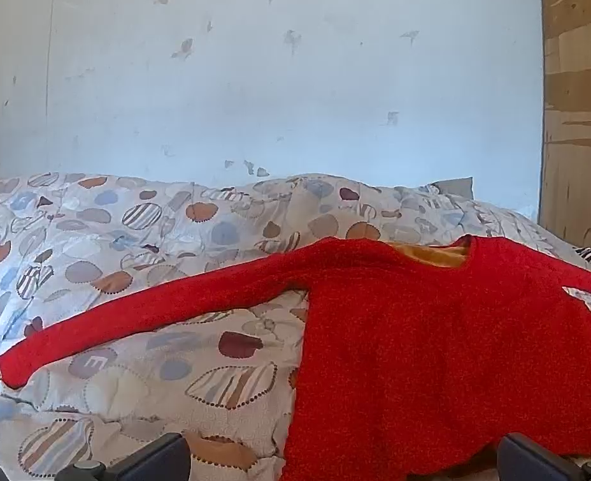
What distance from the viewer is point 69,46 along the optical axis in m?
1.708

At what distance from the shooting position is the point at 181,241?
2.720 ft

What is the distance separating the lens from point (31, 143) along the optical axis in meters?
1.781

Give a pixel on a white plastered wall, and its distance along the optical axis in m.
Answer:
[243, 41], 1.696 m

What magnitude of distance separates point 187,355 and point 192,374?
37 mm

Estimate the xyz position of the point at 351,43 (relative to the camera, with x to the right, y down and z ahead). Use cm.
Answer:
(19.3, -74.7, 168.6)

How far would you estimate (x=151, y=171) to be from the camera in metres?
1.793

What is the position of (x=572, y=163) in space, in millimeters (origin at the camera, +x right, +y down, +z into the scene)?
(960, -308, 1472)

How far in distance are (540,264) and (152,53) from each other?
1.585 metres

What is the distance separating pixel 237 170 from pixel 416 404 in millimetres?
1532

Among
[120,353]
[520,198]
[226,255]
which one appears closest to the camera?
[120,353]

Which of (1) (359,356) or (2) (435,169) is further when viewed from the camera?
(2) (435,169)

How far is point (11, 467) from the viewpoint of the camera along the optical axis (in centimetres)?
31.5

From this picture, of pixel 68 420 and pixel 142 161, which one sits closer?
pixel 68 420

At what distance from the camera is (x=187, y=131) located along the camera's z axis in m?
1.764

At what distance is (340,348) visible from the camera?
44.4cm

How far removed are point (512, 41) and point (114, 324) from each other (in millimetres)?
1774

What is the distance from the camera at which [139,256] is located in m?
0.771
